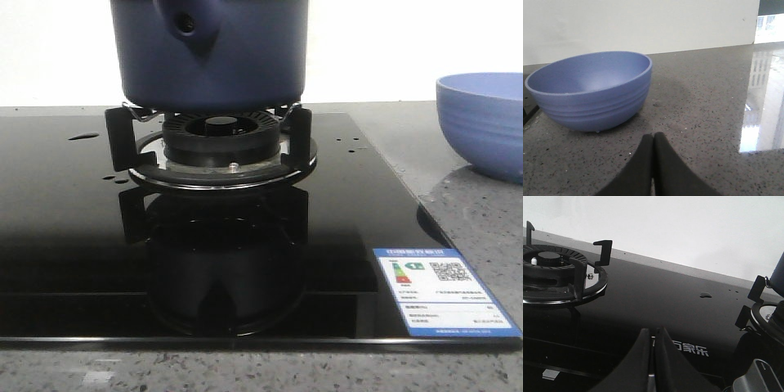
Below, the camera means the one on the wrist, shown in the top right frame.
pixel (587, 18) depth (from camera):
20.1 inches
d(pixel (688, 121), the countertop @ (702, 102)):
2.1 inches
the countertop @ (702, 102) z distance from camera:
11.8 inches
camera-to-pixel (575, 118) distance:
8.0 inches
